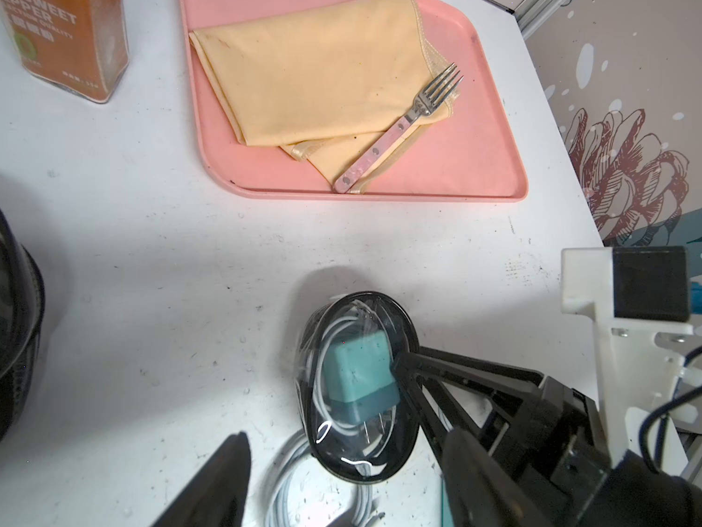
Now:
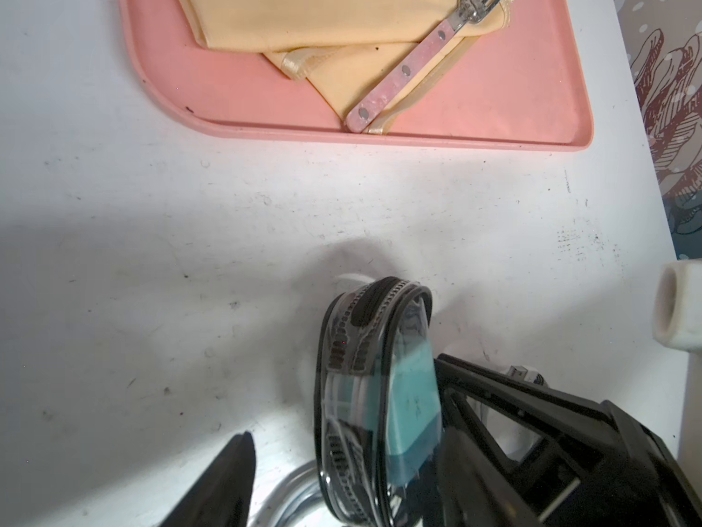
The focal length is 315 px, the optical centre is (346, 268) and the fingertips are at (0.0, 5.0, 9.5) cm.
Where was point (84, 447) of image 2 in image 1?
[163, 395]
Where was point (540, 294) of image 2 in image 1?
[492, 311]
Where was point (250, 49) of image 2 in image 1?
[271, 144]
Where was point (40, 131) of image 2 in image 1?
[144, 197]
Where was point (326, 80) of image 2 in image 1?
[320, 160]
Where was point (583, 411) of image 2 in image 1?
[513, 375]
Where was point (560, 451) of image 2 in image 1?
[495, 406]
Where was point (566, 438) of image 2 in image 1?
[497, 394]
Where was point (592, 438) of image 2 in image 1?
[515, 389]
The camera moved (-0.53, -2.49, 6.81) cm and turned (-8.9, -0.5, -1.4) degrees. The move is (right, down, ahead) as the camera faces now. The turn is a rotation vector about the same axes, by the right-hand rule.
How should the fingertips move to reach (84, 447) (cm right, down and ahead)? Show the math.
Match in image 1: (163, 395)
Lens distortion: small
Without the rotation = (163, 395) rotated by (8.9, 0.5, 1.4) degrees = (173, 336)
Disparity in y = 336 − 447 = -111 px
Pixels from centre = 336 − 268 = 68 px
Depth = (focal length × move down − pixels from centre × move ahead) / disparity = (315 × (-2.49) − 68 × 6.81) / (-111) = (-784.35 − 463.08) / (-111) = -1247.43 / (-111) = 11.2 cm
Right of the camera ≈ -9.4 cm
Down from the camera ≈ 5.9 cm
From the fingertips = (right, down, depth) − fingertips = (-9.4, 5.9, 11.2) − (0.0, 5.0, 9.5) = (-9.4, 0.9, 1.7) cm
Between the fingers? no
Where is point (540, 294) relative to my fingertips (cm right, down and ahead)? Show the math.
Match in image 1: (492, 311)
Lens distortion: small
Without the rotation = (492, 311) rotated by (8.9, 0.5, 1.4) degrees = (493, 265)
Disparity in x = 493 − 540 = -47 px
Pixels from centre = 493 − 346 = 147 px
Depth = (focal length × move right − pixels from centre × move ahead) / disparity = (315 × (-0.53) − 147 × 6.81) / (-47) = (-166.95 − 1001.07) / (-47) = -1168.02 / (-47) = 24.9 cm
Right of the camera ≈ 15.4 cm
Down from the camera ≈ 1.9 cm
From the fingertips = (right, down, depth) − fingertips = (15.4, 1.9, 24.9) − (0.0, 5.0, 9.5) = (15.4, -3.1, 15.4) cm
Between the fingers? no
